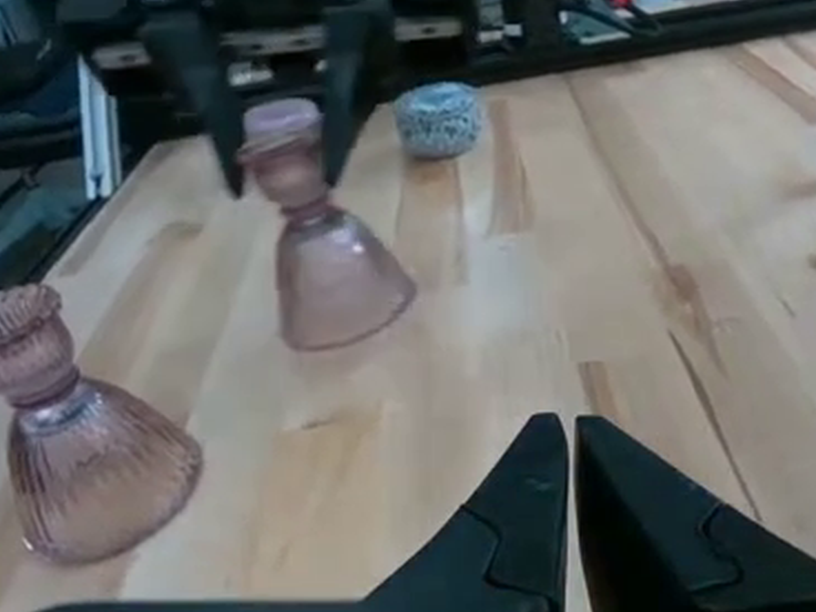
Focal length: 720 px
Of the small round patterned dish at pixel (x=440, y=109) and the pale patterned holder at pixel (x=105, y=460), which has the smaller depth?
The pale patterned holder is nearer the lens.
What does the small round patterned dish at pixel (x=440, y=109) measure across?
Around 6.0 centimetres across.
